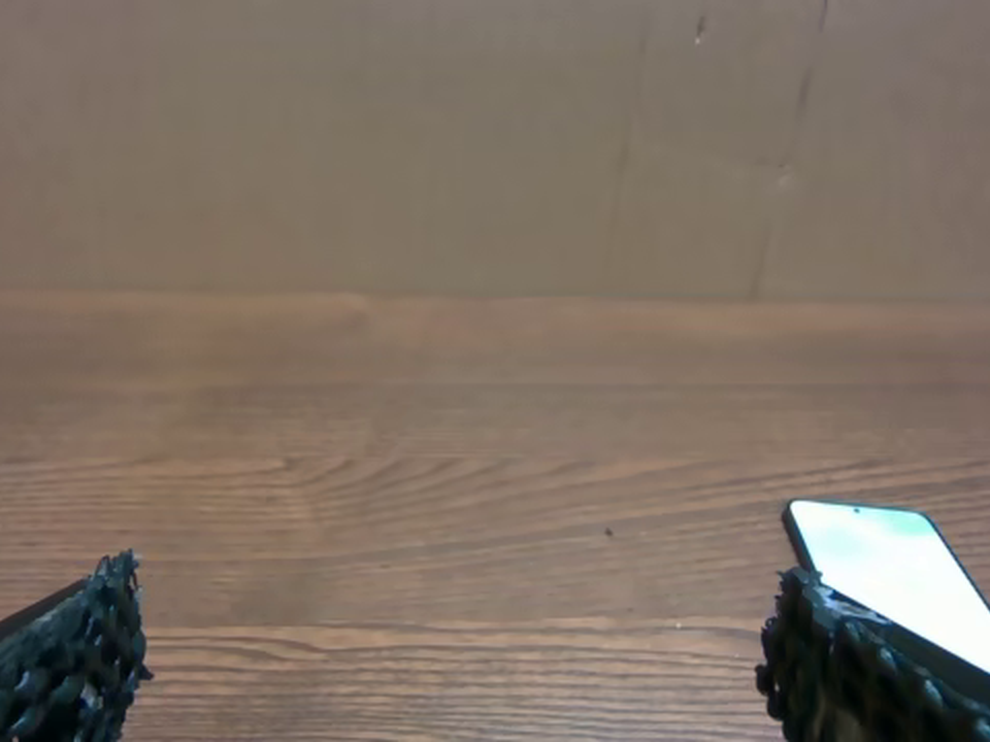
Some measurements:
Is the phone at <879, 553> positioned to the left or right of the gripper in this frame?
right
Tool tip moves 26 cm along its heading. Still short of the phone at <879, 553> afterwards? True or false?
false
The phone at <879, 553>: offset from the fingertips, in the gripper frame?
right by 20.7 cm; down by 15.5 cm; forward by 18.8 cm
